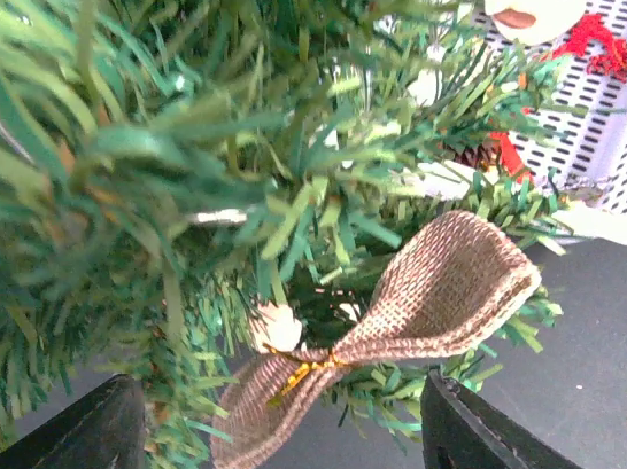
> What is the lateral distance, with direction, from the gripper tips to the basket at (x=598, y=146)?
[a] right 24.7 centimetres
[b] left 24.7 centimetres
[a]
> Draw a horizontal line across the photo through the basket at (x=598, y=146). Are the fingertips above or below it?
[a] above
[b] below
[b]
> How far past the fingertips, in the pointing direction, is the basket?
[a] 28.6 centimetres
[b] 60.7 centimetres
[a]
